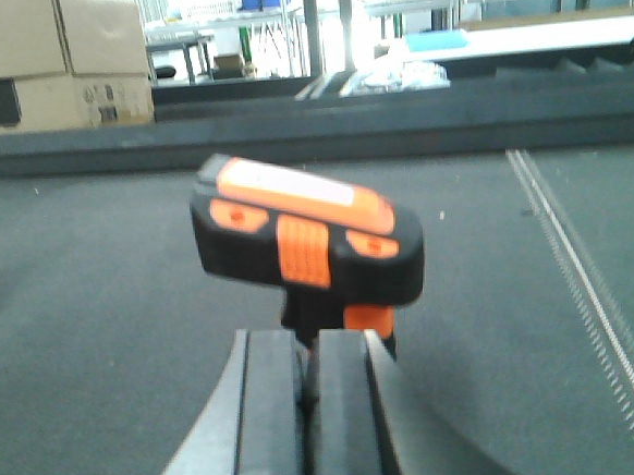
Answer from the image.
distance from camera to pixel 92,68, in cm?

92.1

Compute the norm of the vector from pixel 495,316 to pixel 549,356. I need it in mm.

57

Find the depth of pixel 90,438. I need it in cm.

36.2

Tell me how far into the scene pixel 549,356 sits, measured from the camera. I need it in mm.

387

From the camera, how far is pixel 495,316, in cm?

43.6

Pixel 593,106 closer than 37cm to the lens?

No.

